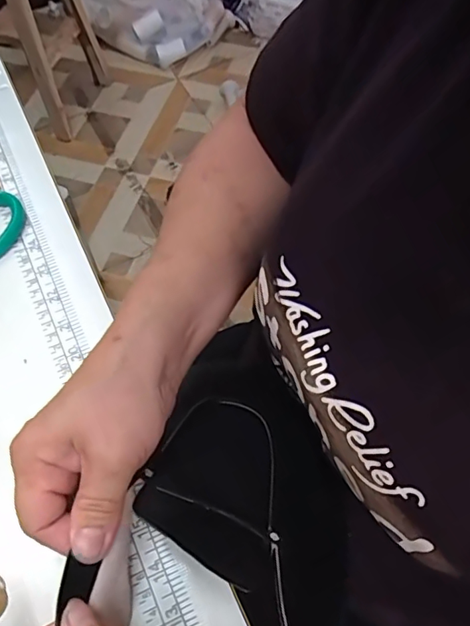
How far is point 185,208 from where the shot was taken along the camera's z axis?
1.057 feet

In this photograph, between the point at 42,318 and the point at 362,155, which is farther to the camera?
the point at 42,318

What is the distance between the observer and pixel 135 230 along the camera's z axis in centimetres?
137.2

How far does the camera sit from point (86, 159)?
1541 mm

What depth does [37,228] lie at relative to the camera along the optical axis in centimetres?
40.3

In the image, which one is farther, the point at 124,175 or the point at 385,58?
the point at 124,175

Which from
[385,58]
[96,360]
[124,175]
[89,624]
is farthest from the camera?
[124,175]

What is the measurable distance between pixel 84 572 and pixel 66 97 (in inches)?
64.44

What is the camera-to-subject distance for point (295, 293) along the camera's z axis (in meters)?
0.244

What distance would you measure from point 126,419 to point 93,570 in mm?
70

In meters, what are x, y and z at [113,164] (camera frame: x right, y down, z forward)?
(-0.343, -0.402, 1.494)

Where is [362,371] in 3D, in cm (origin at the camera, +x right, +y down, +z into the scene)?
(5.4, 2.6, 22.0)

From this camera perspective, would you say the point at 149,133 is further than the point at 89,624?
Yes

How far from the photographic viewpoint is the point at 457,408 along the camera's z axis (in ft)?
0.637

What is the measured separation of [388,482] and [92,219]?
1291 mm

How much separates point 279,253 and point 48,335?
0.181 m

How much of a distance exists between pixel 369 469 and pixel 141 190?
1.340 metres

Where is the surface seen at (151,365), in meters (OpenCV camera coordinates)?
(-0.040, 0.026, 0.243)

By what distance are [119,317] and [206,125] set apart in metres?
1.432

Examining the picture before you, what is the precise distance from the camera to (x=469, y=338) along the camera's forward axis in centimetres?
19.8

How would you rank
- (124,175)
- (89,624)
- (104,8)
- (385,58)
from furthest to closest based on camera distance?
(104,8) > (124,175) > (385,58) > (89,624)

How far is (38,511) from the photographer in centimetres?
22.3

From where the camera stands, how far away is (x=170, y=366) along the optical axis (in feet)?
0.861
